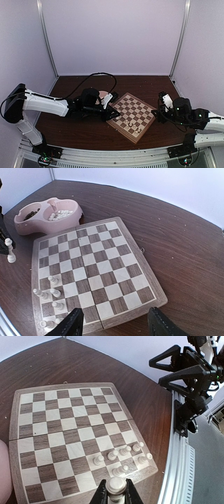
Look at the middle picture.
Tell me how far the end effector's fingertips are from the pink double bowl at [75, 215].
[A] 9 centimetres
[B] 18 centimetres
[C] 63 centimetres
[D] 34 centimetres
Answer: D
